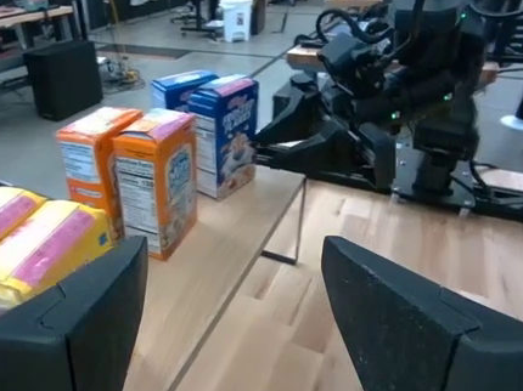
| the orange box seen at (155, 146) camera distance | 304 mm |
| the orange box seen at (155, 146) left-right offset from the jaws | 49 mm left |
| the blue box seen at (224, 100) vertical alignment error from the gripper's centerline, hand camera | 2 mm up |
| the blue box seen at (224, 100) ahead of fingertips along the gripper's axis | 306 mm |
